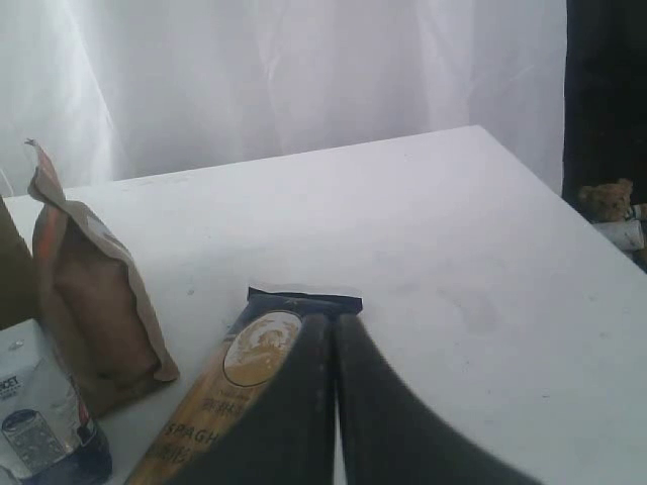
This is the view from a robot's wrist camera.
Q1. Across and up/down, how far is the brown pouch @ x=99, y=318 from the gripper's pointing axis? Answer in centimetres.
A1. Go 14.3 centimetres left and 9.8 centimetres down.

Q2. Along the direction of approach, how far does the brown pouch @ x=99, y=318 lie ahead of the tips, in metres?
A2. Looks like 0.181 metres.

